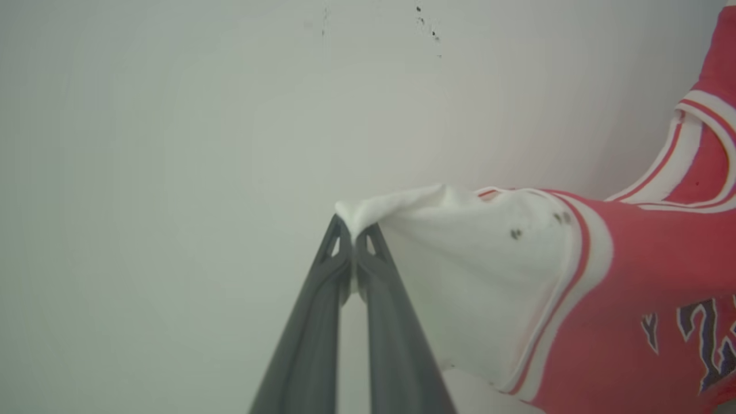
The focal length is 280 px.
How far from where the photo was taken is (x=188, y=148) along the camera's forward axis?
29.8 centimetres

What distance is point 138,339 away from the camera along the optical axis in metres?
0.277

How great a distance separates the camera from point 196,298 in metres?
0.308

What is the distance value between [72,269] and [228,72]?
0.262 meters

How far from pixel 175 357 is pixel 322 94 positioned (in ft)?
1.058

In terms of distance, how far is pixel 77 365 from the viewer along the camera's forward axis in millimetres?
275

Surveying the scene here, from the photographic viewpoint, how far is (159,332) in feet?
0.913

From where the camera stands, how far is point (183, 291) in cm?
31.0

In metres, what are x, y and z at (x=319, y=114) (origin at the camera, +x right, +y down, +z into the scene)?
(-0.053, -0.097, 0.319)

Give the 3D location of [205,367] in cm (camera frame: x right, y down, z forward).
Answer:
(-16.8, 17.6, 28.8)

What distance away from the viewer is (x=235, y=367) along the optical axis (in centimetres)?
29.0

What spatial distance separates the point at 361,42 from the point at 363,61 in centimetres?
2.0

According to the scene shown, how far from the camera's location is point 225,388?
0.293 meters

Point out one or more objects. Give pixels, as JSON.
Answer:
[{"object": "pale wall", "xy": [172, 144]}]

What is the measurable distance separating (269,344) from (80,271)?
21.2 centimetres
